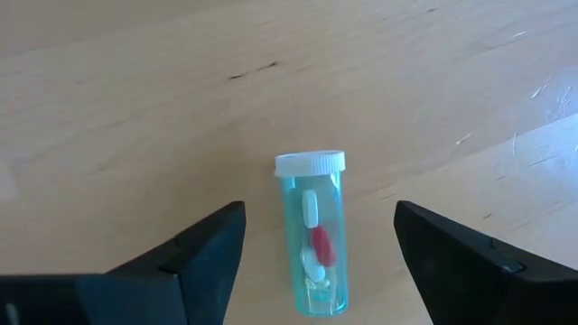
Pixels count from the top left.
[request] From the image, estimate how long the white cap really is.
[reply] 2.6 centimetres
